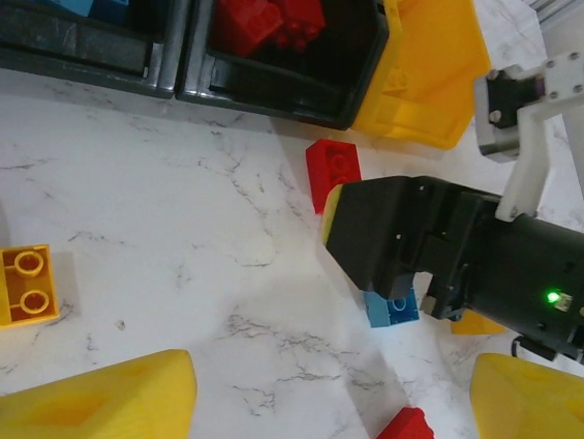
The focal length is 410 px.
**Question:** With a barrier placed midway between the yellow brick at [26, 285] and the blue brick at [392, 309], which side of it in the image, right or left, would the arm reach to grab the blue brick at [392, 309]?
**Answer:** right

**Question:** If the yellow brick at [26, 285] and the blue brick at [392, 309] traded places in a tray, with the yellow brick at [26, 285] moving to where the blue brick at [392, 309] is, which way in the image would the yellow brick at [26, 285] move, left or right?
**Answer:** right

